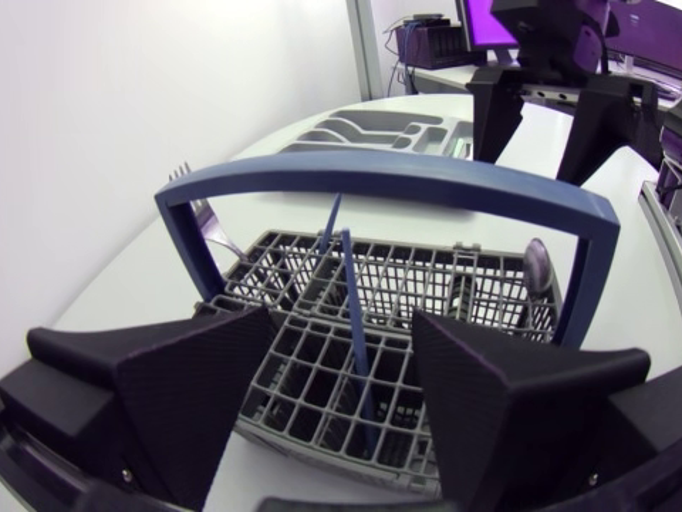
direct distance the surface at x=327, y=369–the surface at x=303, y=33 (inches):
43.3
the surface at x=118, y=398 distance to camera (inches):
1.5
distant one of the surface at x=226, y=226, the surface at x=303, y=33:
surface at x=303, y=33
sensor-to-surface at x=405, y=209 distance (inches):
17.8
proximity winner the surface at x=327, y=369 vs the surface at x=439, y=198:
surface at x=439, y=198
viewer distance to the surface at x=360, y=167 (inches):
4.0
